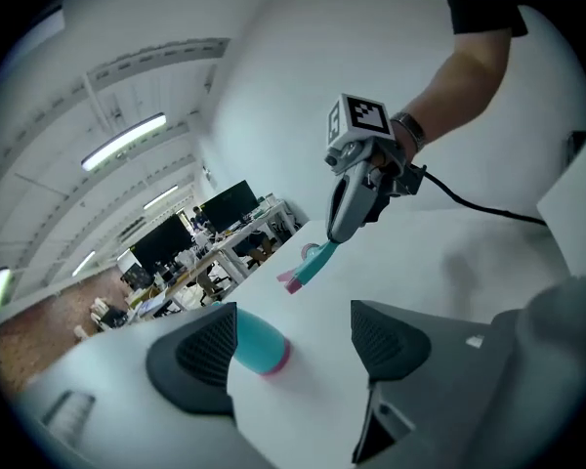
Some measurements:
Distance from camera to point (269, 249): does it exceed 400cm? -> no
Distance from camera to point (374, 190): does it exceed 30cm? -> no
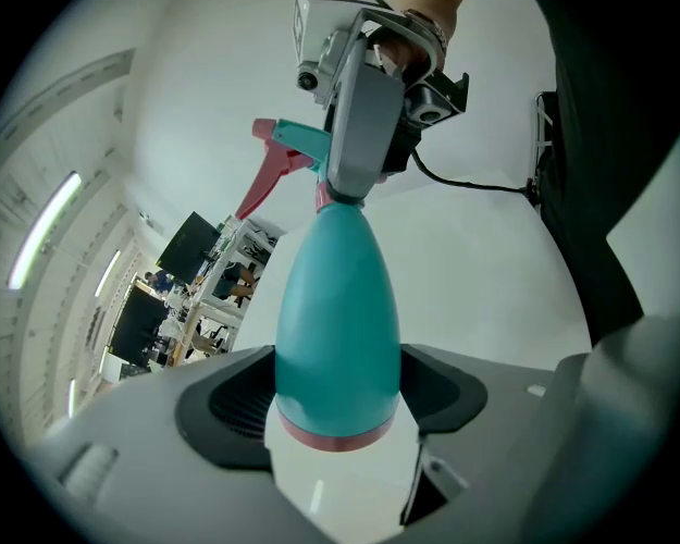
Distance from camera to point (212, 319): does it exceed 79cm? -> yes
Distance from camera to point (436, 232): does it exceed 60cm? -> no
